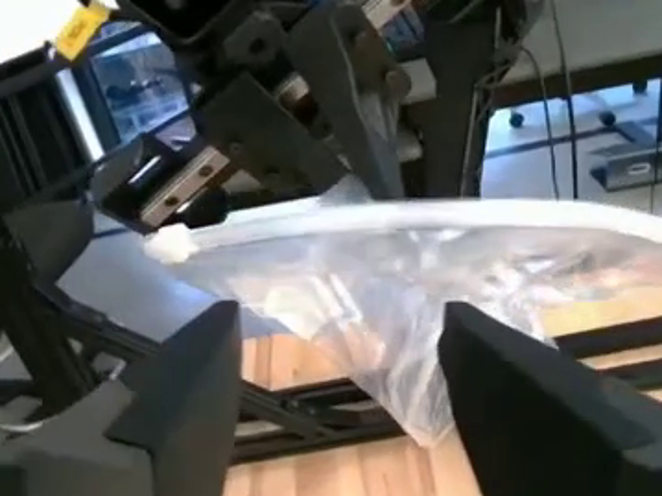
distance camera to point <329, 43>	8.0 inches
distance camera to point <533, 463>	3.0 inches
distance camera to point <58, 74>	102.9 inches
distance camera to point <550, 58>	31.3 inches
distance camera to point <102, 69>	118.1 inches
